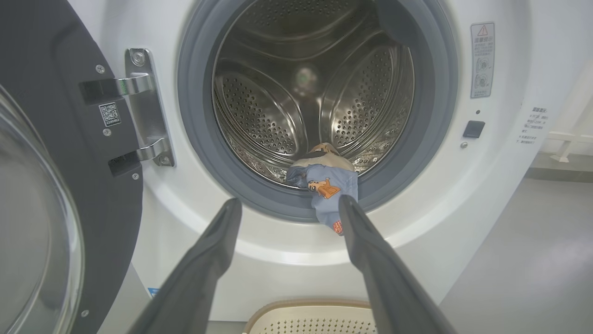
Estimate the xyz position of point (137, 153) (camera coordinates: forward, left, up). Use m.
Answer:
(0.256, 0.180, 0.029)

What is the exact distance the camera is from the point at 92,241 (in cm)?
22.1

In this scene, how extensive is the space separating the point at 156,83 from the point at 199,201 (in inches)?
6.60

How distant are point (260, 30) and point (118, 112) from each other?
0.431m

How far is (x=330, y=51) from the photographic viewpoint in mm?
556

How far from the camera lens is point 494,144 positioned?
0.291 meters

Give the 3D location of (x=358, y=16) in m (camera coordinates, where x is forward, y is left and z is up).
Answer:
(0.517, -0.146, 0.378)

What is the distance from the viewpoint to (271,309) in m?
0.405

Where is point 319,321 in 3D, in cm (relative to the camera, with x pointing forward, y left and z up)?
(43.2, -4.5, -27.1)

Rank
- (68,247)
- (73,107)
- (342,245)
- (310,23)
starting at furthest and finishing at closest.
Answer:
(310,23)
(342,245)
(73,107)
(68,247)

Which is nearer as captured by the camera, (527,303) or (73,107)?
(73,107)

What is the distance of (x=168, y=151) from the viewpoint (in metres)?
0.297

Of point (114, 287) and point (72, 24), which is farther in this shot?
point (114, 287)

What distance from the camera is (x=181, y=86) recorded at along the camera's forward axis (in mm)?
260

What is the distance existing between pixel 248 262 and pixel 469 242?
37.3 cm

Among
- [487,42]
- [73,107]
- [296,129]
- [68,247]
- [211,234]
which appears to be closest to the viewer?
[211,234]

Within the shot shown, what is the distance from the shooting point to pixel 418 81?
30.9 cm

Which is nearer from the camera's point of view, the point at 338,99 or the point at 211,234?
the point at 211,234

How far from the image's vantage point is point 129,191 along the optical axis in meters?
0.249

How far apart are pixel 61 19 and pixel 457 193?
0.473 metres

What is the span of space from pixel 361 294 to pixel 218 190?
1.083ft

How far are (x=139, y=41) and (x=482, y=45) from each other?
37.5 cm

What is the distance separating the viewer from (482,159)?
0.304 meters
